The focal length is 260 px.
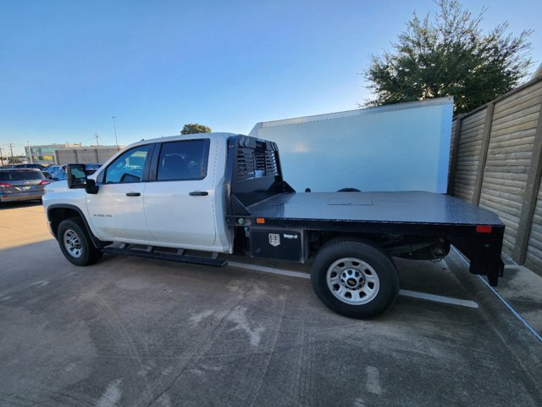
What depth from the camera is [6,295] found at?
11.9ft

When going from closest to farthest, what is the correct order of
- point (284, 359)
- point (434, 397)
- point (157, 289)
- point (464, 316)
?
point (434, 397)
point (284, 359)
point (464, 316)
point (157, 289)

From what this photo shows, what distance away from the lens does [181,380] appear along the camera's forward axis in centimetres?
207

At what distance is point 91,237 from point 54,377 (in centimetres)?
263

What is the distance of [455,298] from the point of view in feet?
10.1

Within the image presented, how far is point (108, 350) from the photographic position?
8.02 feet

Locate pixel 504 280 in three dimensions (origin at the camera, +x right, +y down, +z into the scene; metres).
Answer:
(2.94, 0.97, 3.27)

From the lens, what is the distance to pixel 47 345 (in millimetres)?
2551

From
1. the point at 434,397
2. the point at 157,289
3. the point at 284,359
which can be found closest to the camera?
the point at 434,397

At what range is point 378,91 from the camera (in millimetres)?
13133

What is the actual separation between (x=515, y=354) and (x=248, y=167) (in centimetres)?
338

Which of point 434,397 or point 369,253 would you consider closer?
point 434,397

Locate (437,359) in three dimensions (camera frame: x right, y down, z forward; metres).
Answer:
(1.40, 1.31, 2.18)

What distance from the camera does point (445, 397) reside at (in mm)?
1827

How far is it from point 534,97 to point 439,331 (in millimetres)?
3625

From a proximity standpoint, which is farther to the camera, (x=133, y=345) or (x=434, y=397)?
(x=133, y=345)

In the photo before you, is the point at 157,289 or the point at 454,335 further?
the point at 157,289

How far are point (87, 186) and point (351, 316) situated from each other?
4004 millimetres

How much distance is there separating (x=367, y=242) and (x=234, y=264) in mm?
2446

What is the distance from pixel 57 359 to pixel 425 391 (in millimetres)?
3099

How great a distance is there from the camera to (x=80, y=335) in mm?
2684

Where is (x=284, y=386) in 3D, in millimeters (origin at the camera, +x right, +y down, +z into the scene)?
(100, 1392, 1977)

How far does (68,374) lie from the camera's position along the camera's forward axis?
7.13 feet
